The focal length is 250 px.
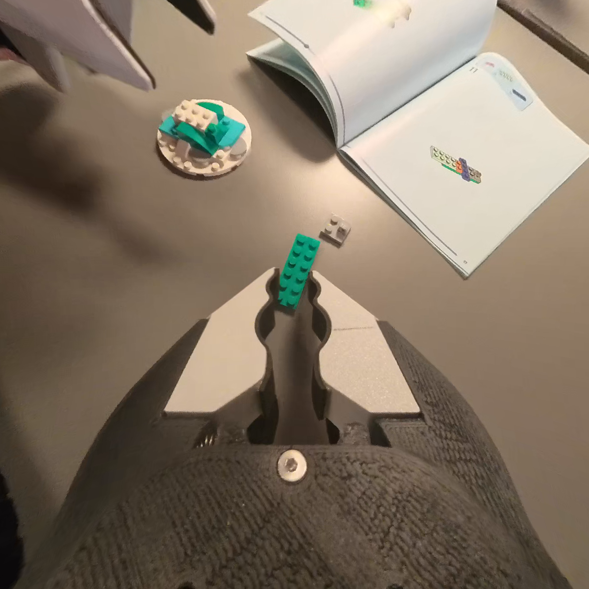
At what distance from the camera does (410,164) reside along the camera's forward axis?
0.18 m

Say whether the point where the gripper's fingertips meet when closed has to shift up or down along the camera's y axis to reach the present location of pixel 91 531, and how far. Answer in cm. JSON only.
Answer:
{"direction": "down", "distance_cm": 5.4}

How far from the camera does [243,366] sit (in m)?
0.08

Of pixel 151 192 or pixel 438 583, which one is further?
pixel 151 192

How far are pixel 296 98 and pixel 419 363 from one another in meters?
0.21

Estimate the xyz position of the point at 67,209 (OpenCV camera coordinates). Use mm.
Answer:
(-142, -53, 155)

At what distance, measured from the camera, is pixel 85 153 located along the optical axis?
166 millimetres

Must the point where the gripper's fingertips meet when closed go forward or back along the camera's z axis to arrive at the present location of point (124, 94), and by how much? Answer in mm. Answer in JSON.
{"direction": "forward", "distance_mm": 28}

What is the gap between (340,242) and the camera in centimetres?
16.3

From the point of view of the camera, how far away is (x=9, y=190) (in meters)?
0.16

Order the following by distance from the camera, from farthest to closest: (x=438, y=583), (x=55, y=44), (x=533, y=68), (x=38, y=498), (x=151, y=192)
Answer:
(x=533, y=68)
(x=151, y=192)
(x=38, y=498)
(x=55, y=44)
(x=438, y=583)

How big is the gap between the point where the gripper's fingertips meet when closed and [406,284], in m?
0.07

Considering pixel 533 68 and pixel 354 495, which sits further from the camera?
pixel 533 68

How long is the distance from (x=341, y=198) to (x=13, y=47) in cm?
17.9

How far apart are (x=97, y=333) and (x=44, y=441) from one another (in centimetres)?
5.6

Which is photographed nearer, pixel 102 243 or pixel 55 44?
pixel 55 44

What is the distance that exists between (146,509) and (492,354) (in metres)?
0.18

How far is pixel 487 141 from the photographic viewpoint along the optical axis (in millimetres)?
194

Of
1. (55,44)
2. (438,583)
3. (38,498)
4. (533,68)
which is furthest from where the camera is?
(533,68)

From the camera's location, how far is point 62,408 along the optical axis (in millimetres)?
128

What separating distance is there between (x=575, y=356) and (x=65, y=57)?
16.19 inches

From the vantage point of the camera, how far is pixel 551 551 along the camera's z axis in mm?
128

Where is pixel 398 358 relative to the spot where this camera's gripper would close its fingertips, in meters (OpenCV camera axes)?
(0.034, 0.034, -0.074)

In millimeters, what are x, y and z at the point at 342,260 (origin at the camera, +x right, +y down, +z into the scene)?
(31, -22, 162)

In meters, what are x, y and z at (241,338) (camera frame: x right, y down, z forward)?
(-0.019, 0.016, 0.087)

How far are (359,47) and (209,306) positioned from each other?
7.59 inches

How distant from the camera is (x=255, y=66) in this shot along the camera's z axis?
199 mm
